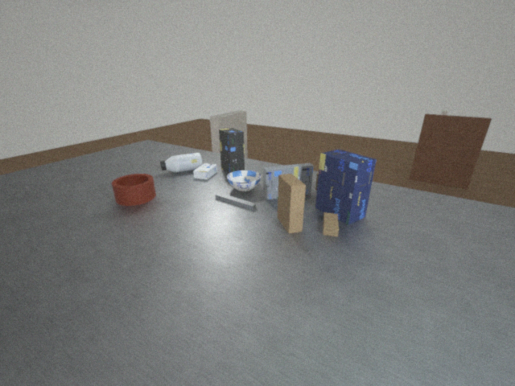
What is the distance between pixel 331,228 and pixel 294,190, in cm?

11.1

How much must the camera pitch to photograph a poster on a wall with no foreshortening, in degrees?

24

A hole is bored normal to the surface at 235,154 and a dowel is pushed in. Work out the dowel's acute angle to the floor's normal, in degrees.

90

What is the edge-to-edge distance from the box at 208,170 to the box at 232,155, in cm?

2.1

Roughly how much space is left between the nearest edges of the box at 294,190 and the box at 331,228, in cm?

4.2

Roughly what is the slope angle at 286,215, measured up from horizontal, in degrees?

90

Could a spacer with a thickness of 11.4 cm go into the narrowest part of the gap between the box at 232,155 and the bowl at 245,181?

no

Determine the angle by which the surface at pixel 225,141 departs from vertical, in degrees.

0

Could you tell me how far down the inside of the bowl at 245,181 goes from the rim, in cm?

3.2

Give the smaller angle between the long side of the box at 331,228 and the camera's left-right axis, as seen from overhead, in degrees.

77

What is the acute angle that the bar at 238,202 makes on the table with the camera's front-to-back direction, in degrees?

57

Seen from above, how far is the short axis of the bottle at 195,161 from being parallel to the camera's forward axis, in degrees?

26

